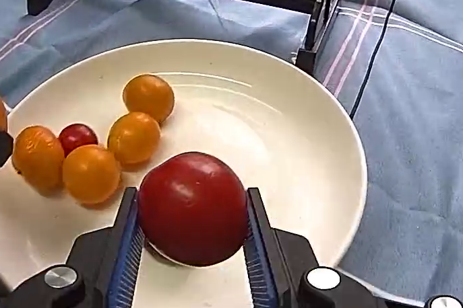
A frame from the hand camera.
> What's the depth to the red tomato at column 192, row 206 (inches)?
It's roughly 4.1 in from the lens.
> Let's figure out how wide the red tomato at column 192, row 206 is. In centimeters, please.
Roughly 2.9 cm.
